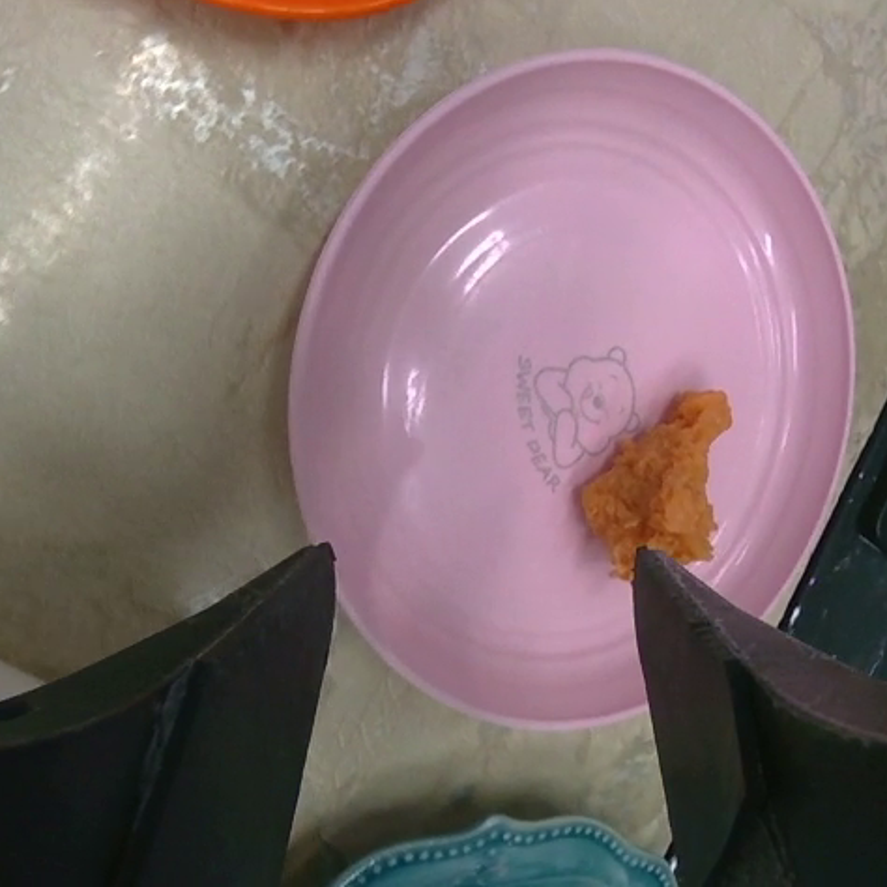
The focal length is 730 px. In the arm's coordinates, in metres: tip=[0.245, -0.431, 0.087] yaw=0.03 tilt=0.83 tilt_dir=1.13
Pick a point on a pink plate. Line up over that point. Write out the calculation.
Pink plate: at (590, 240)
Spot straight below the gripper: (378, 498)
Error right in the image ≈ 0.068 m
Error up in the image ≈ 0.078 m
Image right, in the arm's axes = (cos(yaw), sin(yaw)) = (cos(0.03), sin(0.03)) = (1.000, 0.030)
Image up, in the arm's axes = (-sin(yaw), cos(yaw)) = (-0.030, 1.000)
Move = error right × image right + error up × image up = 0.068 × (1.000, 0.030) + 0.078 × (-0.030, 1.000) = (0.066, 0.080) m
Goal = tip + move = (0.245, -0.431) + (0.066, 0.080) = (0.311, -0.351) m
Length of the move = √(0.066² + 0.080²) = 0.104 m
Already lined up (within 0.02 m)? 0.104 ≥ 0.02, so no
